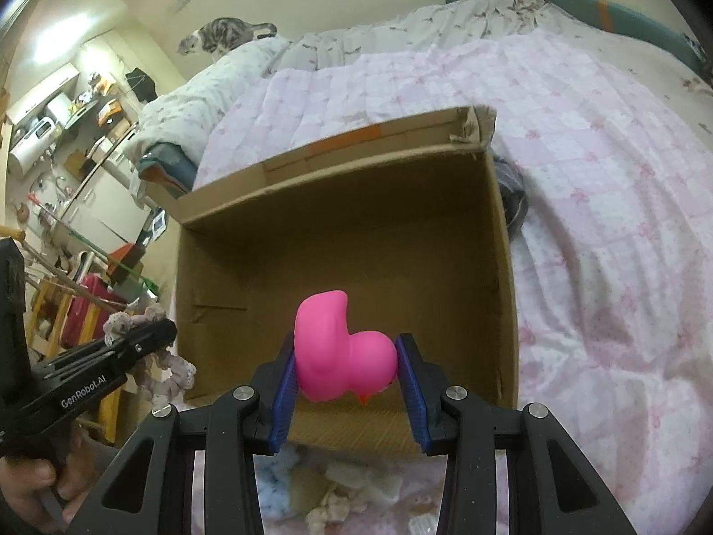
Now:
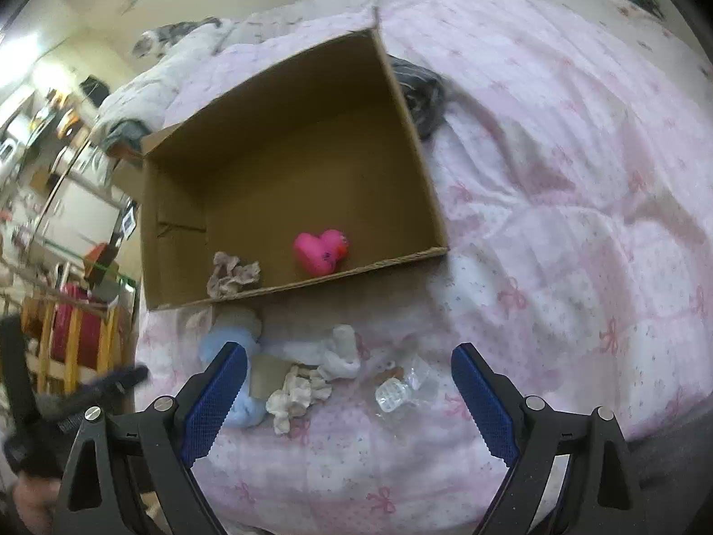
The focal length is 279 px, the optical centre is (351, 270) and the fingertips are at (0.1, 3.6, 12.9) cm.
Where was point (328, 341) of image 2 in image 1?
[370, 468]
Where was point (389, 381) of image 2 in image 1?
[424, 516]
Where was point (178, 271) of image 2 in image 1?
[215, 363]
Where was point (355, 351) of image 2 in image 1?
[395, 481]
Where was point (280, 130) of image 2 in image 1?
[344, 223]
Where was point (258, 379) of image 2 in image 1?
[297, 491]
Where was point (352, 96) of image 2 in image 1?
[435, 204]
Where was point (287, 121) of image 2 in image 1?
[354, 217]
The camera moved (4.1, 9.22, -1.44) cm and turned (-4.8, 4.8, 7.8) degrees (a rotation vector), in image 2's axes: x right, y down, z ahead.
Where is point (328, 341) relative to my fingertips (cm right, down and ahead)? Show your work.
In image 1: (370, 468)
Lens distortion: too large to triangulate
Depth ≈ 20.6 cm
Right of the camera = (x − centre x) × depth ÷ focal length = (328 − 351) × 20.6 ÷ 279 = -1.7 cm
Down from the camera = (y − centre y) × depth ÷ focal length = (341 − 270) × 20.6 ÷ 279 = 5.2 cm
Offset = (right, down, depth) − fingertips = (-1.7, 5.2, 20.6) − (0.1, 3.6, 12.9) = (-1.8, 1.6, 7.7) cm
Would closing now pinch that exact spot? no
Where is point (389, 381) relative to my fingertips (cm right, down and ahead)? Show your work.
In image 1: (424, 516)
Lens distortion: too large to triangulate
Depth ≈ 18.6 cm
Right of the camera ≈ 2.8 cm
Down from the camera ≈ 7.9 cm
Offset = (right, down, depth) − fingertips = (2.8, 7.9, 18.6) − (0.1, 3.6, 12.9) = (2.7, 4.3, 5.7) cm
Would closing now pinch that exact spot? no
